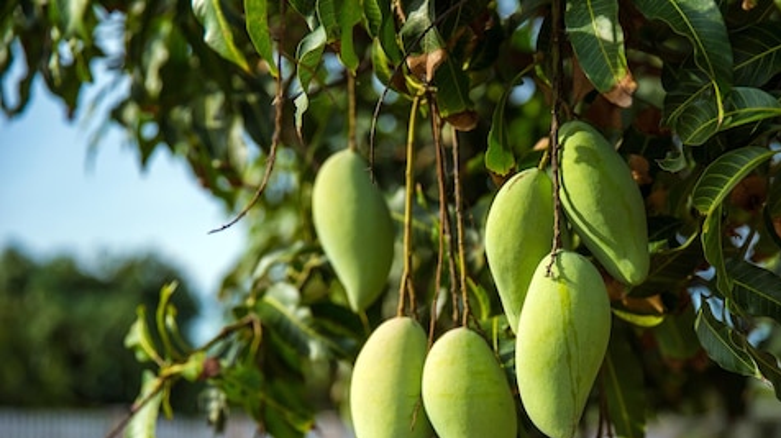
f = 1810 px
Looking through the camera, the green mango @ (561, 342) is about 4.0 feet away.
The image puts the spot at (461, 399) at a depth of 4.1 feet.
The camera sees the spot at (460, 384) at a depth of 4.1 feet.
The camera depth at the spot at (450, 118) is 4.6 feet.
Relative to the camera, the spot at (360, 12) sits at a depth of 4.4 feet.
